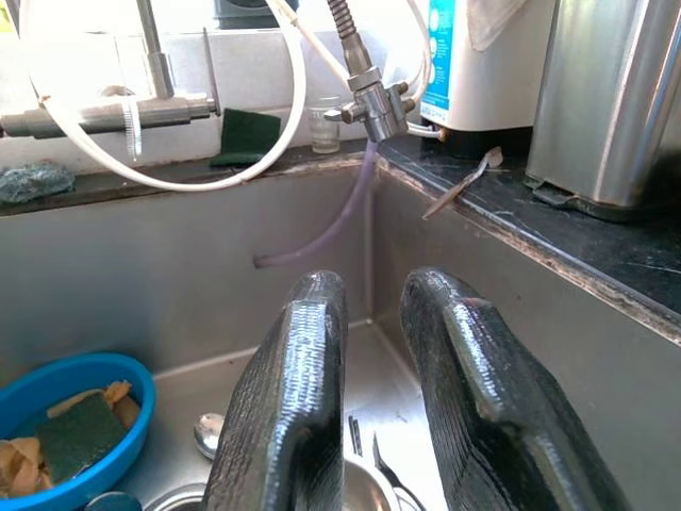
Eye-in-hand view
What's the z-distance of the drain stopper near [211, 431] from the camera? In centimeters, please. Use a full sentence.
The drain stopper near [211, 431] sits 42.1 cm from the camera.

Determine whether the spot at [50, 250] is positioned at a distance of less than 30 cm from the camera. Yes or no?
No

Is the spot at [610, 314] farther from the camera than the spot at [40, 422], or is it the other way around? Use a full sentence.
Depth comparison of the spot at [610, 314] and the spot at [40, 422]: the farther is the spot at [40, 422].

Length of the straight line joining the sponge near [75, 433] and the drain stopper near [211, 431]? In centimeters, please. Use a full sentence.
The 3D distance between the sponge near [75, 433] and the drain stopper near [211, 431] comes to 12.9 cm.

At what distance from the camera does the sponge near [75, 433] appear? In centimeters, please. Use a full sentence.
The distance from the camera to the sponge near [75, 433] is 40.8 cm.

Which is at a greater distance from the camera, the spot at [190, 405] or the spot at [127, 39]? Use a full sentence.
Of the spot at [190, 405] and the spot at [127, 39], the one farther from the camera is the spot at [190, 405].

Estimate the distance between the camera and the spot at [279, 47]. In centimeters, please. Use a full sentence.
The spot at [279, 47] lies at roughly 45.1 cm from the camera.

